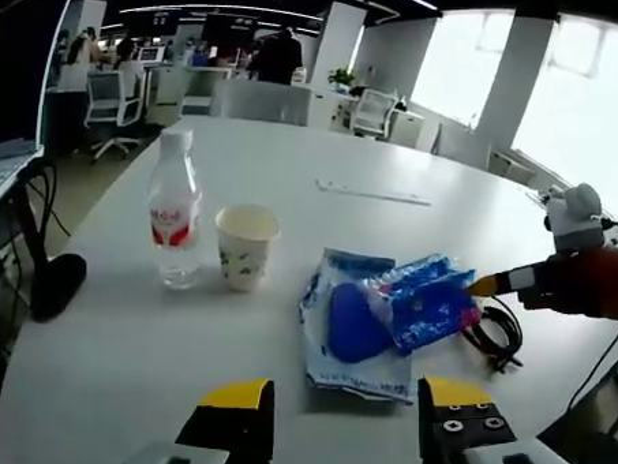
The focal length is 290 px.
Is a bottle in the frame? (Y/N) Y
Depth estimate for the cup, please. 0.284 m
